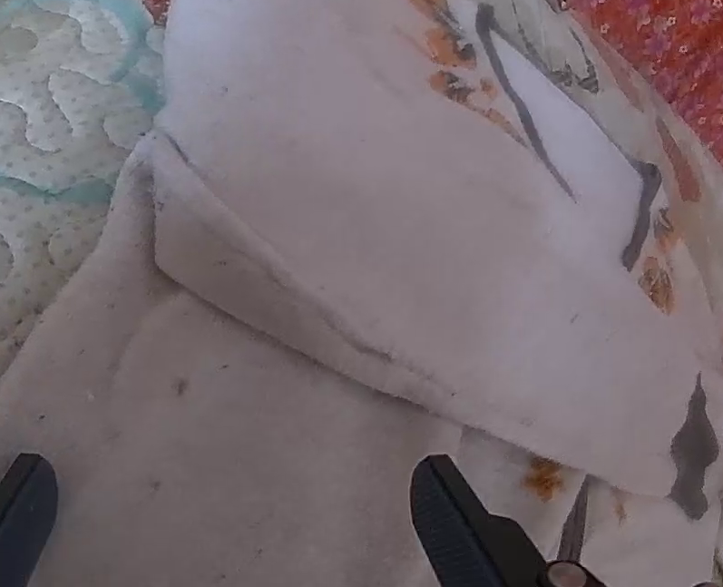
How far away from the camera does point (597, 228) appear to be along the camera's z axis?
0.302m

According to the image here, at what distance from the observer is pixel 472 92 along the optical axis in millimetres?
271

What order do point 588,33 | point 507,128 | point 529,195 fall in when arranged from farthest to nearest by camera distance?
1. point 588,33
2. point 507,128
3. point 529,195

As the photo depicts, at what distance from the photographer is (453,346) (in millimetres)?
191

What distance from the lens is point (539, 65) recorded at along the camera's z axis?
1.132 feet

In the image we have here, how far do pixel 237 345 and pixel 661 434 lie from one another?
0.258 m

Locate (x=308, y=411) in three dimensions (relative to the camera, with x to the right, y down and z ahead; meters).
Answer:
(-0.014, 0.033, 0.155)

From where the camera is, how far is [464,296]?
0.657ft

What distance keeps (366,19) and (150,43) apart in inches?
4.29

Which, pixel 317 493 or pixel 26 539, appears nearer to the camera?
pixel 26 539

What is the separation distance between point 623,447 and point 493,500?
0.098 metres

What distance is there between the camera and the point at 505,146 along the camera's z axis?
0.249m

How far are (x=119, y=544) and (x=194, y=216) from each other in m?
0.089

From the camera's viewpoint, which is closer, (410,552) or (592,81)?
(410,552)

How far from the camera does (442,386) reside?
18.3 centimetres

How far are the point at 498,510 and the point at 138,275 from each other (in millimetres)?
151

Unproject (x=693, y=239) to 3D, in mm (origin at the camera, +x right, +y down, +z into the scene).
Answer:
(306, -49, 441)

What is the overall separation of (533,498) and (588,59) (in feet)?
1.179

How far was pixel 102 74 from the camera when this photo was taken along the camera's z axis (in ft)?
0.522

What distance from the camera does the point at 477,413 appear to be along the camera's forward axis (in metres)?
0.191

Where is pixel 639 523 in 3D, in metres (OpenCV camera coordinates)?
(0.156, 0.117, 0.255)

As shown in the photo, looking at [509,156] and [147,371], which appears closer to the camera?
[147,371]

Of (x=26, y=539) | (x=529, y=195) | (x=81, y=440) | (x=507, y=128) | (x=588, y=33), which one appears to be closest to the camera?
(x=26, y=539)
